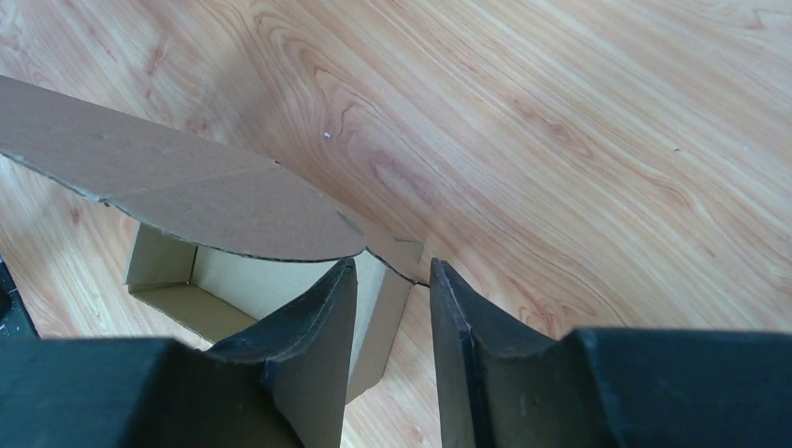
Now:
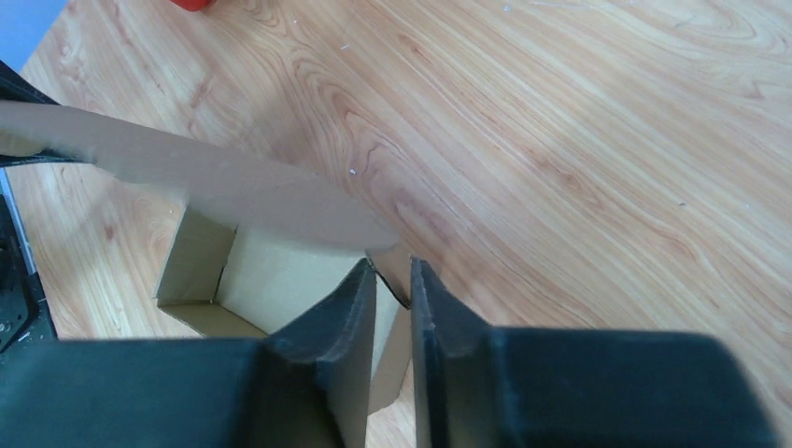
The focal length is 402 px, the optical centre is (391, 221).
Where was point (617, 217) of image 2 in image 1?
[609, 168]
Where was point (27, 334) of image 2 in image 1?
[3, 326]
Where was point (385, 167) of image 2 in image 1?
[361, 128]
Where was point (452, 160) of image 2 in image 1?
[432, 115]
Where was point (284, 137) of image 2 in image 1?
[251, 101]
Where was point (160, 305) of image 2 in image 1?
[131, 291]
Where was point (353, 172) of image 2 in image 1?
[328, 135]
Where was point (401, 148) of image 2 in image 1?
[376, 106]
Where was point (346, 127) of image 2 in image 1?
[317, 86]
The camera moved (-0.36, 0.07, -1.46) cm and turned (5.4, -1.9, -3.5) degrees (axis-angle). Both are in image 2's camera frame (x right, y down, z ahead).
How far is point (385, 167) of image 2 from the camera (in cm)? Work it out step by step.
Match in image 1: (361, 128)
Lens distortion: small
Without the rotation = (361, 128) rotated by (-5.4, 1.9, 3.5) degrees = (379, 166)
Parallax in x = 379 − 385 = -6 px, too small to triangulate
Depth by eye ≈ 28.4 cm
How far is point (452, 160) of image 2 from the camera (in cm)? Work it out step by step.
Match in image 1: (432, 115)
Lens distortion: small
Without the rotation = (432, 115) rotated by (-5.4, 1.9, 3.5) degrees = (450, 157)
Parallax in y = 157 − 160 = -3 px, too small to triangulate
Depth by eye ≈ 26.4 cm
